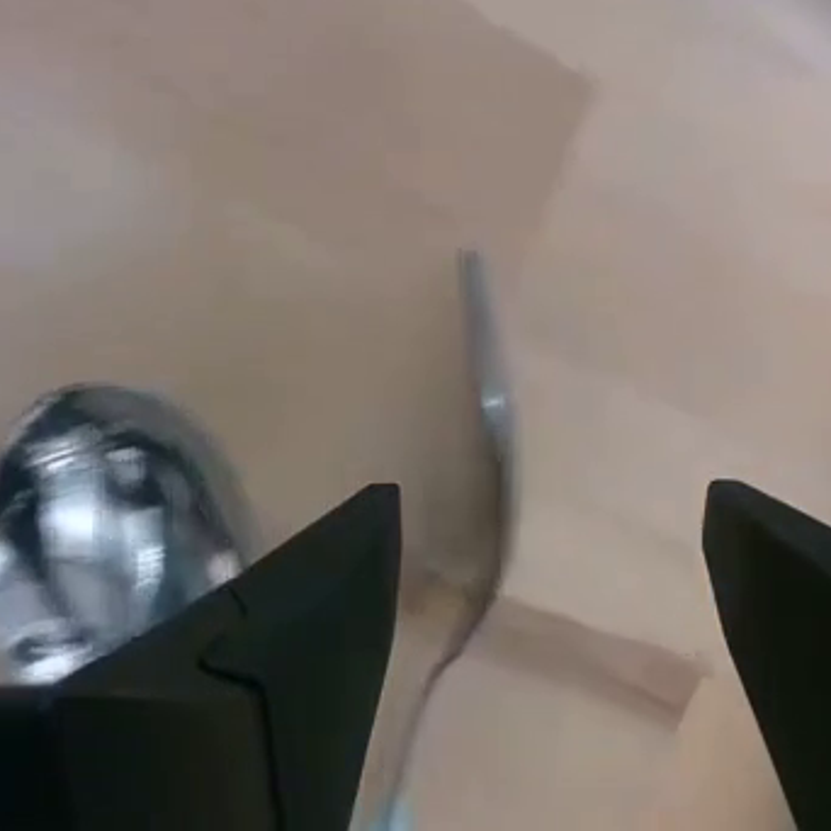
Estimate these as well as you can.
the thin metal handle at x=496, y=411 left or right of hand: left
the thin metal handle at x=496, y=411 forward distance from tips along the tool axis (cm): 3.2
